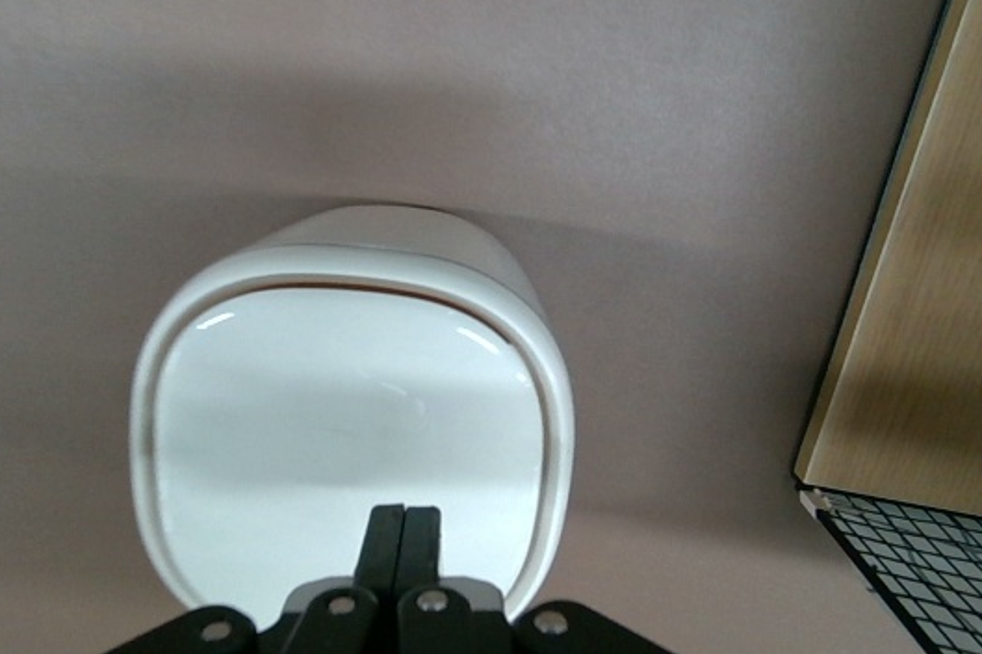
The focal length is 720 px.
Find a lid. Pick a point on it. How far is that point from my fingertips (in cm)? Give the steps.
Where the fingertips would meet: pixel (412, 531), depth ≈ 15.5 cm
Lid: pixel (307, 405), depth ≈ 20.7 cm
Ahead = object depth - fingertip depth = 20.7 - 15.5 = 5.2 cm
Right of the fingertips ≈ -3.4 cm
Down from the fingertips ≈ -1.8 cm
Straight-line distance = √(ahead² + right² + down²) = √(5.2² + (-3.4)² + (-1.8)²) = 6.5 cm
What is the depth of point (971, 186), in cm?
29.1
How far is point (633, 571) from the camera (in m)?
0.368
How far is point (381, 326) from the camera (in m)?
0.201
